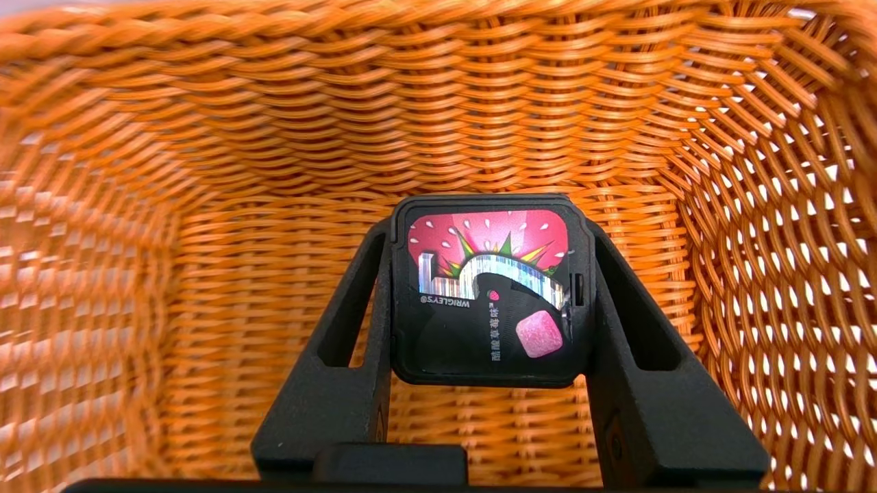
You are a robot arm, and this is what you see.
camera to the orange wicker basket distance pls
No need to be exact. Approximately 203 mm.
